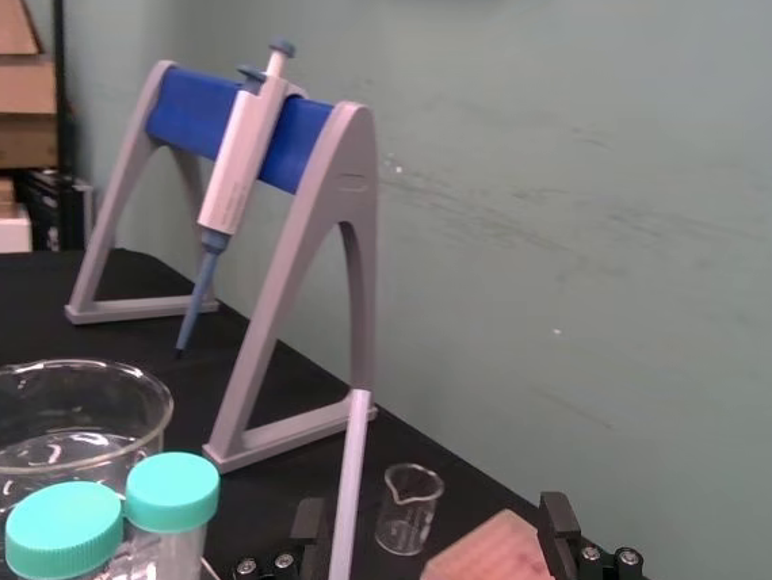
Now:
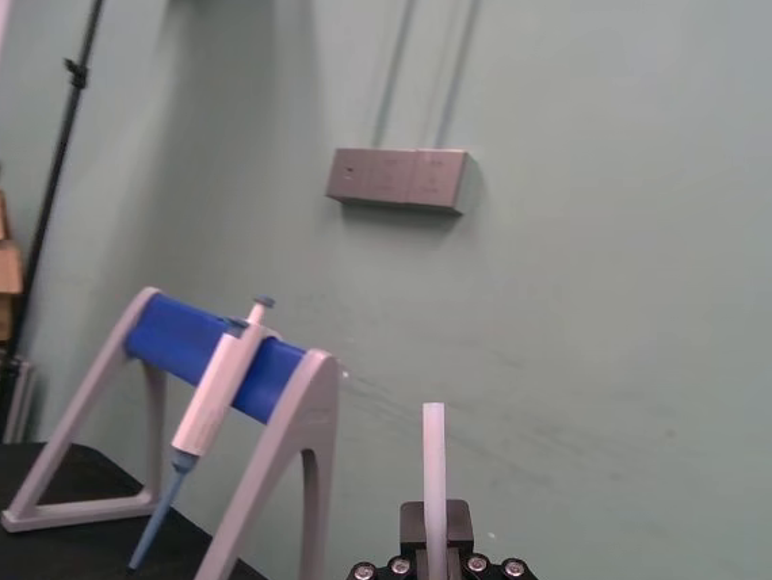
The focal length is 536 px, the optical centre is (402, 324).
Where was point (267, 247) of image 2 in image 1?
[304, 28]
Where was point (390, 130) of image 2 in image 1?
out of view
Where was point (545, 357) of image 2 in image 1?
[630, 128]
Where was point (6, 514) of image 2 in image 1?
[68, 308]
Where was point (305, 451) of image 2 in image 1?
[343, 224]
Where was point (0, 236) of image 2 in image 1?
[33, 50]
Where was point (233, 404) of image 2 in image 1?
[260, 176]
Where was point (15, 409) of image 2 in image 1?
[88, 233]
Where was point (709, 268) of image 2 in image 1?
out of view
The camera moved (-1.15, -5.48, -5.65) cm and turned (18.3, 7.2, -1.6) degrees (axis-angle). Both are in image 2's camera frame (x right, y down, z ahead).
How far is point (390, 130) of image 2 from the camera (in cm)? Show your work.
In image 1: out of view, so can't triangulate
Estimated depth ≈ 90.3 cm
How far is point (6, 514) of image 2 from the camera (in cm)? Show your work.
In image 1: (68, 308)
Lens distortion: small
Without the rotation = (68, 308) rotated by (-18.3, -7.2, 1.6) degrees = (-54, 479)
Parallax in x = -54 - 6 = -60 px
Pixels from centre = -54 - 402 = -456 px
Depth = (focal length × move right - pixels from centre × move ahead) / parallax = (536 × (-1.15) - (-456) × (-5.65)) / (-60) = (-616.4 - 2576.4) / (-60) = -3192.8 / (-60) = 53.2 cm
